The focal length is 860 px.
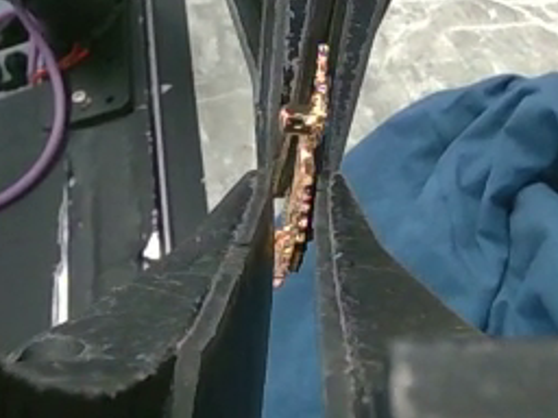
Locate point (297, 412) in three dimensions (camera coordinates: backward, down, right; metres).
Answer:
(-0.465, 0.105, 0.010)

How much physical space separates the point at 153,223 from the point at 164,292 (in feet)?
1.56

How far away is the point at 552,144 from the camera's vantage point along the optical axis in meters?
0.44

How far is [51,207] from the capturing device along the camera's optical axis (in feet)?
1.94

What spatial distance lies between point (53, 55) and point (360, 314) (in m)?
0.60

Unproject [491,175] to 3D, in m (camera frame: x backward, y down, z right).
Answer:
(-0.463, -0.019, 0.115)

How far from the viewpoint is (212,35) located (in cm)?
63.5

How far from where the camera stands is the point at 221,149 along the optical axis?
0.58m

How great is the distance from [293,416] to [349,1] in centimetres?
34.3

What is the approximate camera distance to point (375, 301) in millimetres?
91

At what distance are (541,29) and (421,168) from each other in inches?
5.39

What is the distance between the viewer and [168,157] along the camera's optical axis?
591mm

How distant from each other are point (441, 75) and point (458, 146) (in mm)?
88

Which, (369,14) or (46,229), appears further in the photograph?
(46,229)

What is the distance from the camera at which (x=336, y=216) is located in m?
0.13

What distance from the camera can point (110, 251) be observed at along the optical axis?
0.56 m

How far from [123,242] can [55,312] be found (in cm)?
5.8

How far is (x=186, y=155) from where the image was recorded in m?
0.59

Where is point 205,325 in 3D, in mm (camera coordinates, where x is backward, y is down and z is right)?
(-95, 12, -8)
